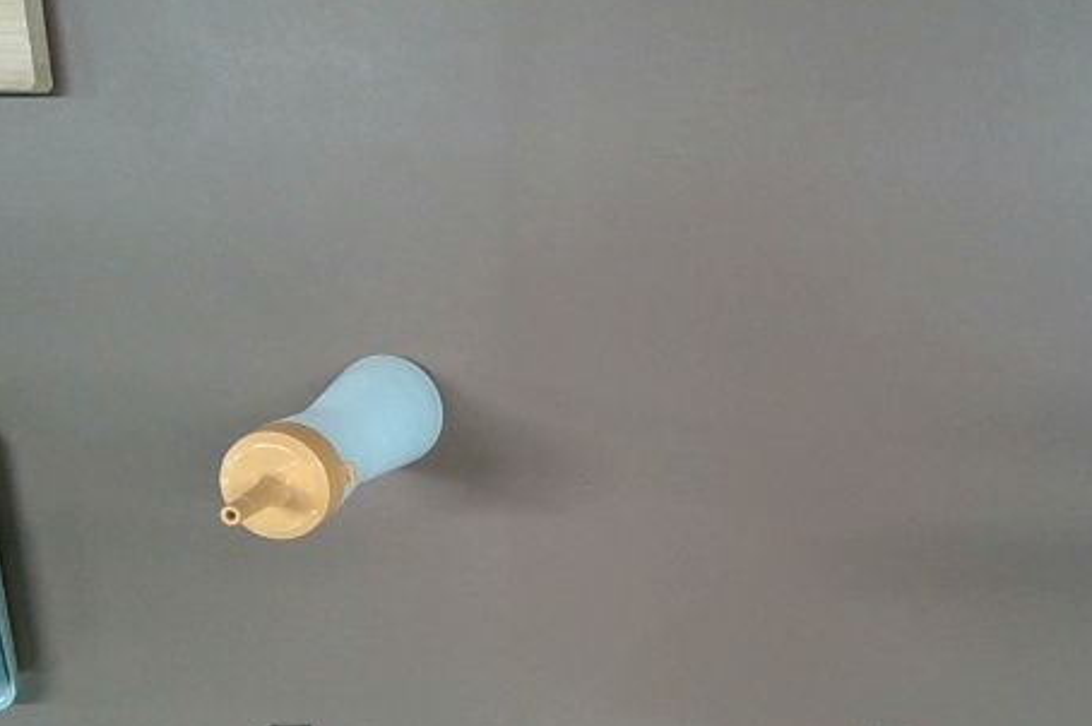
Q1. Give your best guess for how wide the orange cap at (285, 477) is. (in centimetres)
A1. 5.5cm

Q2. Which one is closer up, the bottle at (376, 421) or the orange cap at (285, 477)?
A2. the orange cap

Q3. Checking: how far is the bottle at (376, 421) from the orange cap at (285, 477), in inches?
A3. 3.0in

